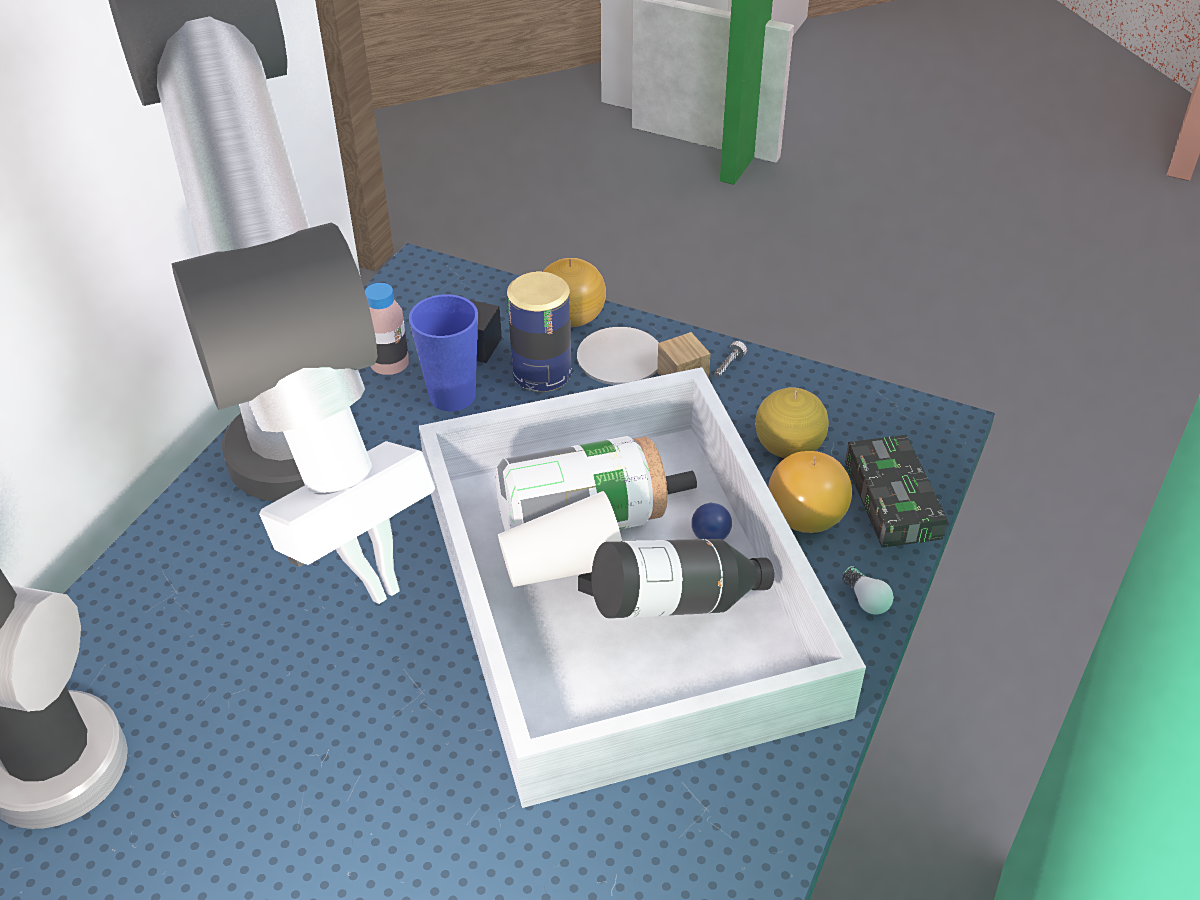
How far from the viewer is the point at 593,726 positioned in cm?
107.0

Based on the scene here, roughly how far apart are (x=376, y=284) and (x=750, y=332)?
1.554 meters

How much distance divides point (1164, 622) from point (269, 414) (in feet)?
2.229

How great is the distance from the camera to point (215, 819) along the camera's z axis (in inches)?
43.14

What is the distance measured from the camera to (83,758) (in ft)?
3.601

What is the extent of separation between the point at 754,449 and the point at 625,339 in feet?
0.730

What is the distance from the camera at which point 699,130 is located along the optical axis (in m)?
3.403

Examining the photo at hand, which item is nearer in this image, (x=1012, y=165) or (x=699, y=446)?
(x=699, y=446)

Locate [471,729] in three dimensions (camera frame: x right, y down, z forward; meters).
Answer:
(-0.112, 0.243, 1.156)

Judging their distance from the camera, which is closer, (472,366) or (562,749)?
(562,749)

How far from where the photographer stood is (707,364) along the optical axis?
145.9 centimetres

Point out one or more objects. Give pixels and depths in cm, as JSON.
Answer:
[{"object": "bolt", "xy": [735, 352], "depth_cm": 149.6}, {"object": "cup", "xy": [448, 352], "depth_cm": 137.9}]

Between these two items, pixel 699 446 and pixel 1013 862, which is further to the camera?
pixel 1013 862

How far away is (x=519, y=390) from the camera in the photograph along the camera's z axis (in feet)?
4.829

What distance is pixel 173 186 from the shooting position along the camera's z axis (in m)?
1.375

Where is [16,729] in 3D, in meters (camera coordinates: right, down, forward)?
(-0.453, 0.217, 1.031)

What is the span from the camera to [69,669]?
1.034 m

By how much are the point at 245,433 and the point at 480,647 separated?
38.4 cm
